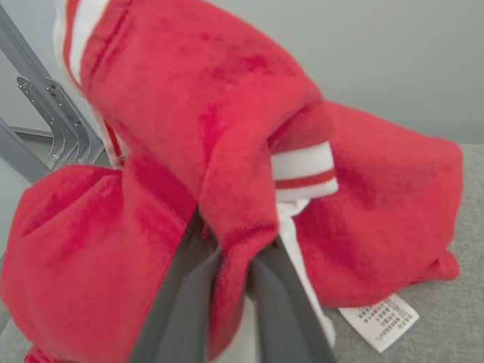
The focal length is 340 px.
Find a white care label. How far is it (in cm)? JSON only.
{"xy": [379, 321], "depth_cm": 15.0}
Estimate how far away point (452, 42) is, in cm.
39.0
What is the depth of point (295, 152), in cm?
9.5
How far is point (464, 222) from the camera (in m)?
0.175
